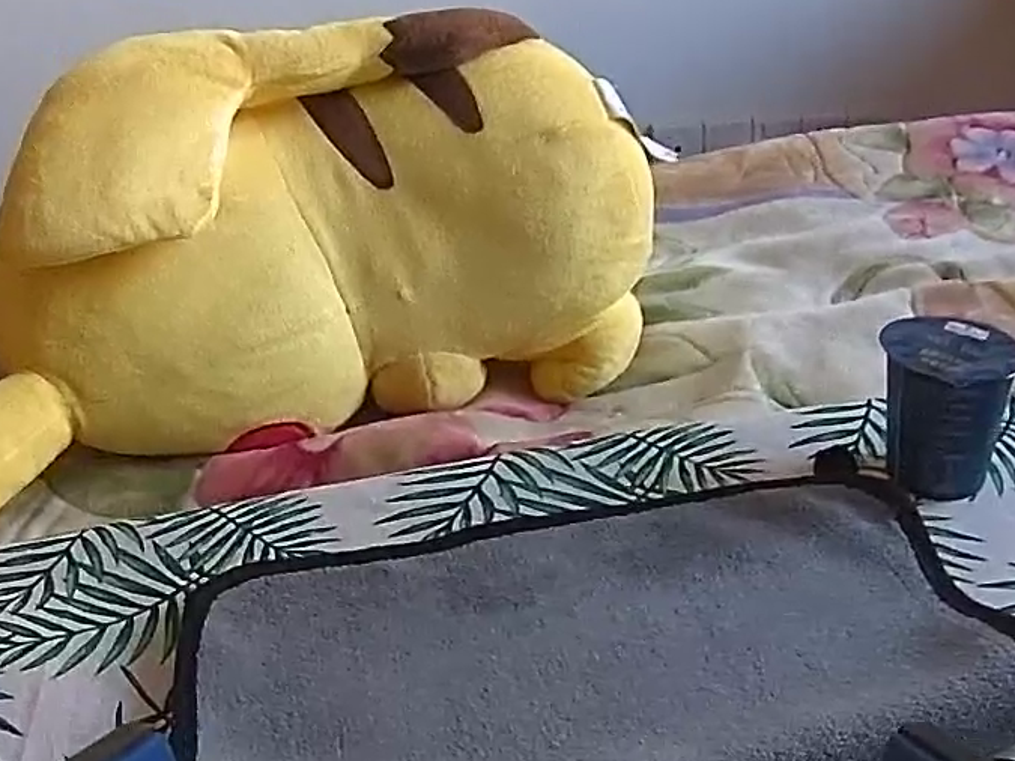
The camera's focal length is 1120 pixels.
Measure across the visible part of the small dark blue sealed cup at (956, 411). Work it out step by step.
Physical size ≈ 8.2 cm
Opposite edges: (951, 319), (962, 500)
Size in pixels = √((962 - 951)² + (500 - 319)²) = 181 px
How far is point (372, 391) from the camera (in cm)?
61.1
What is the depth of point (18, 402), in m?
0.513
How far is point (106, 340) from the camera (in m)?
0.524
